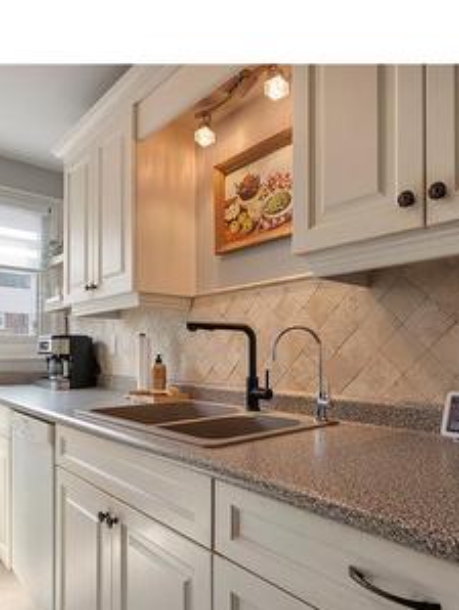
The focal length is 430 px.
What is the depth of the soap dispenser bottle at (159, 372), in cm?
195.1
